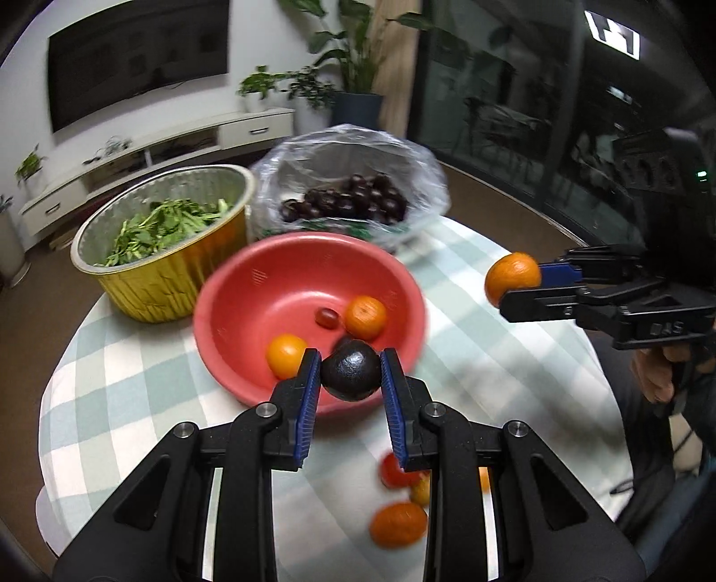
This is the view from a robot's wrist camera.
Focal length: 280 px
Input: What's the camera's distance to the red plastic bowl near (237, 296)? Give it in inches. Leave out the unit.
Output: 9.9
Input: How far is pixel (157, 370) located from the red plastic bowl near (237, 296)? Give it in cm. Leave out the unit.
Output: 11.5
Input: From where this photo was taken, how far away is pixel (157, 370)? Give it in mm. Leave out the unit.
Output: 214
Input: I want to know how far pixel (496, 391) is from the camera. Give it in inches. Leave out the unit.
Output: 8.9
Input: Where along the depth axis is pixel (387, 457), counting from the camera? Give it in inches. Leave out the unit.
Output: 6.5
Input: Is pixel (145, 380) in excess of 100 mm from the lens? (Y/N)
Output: Y
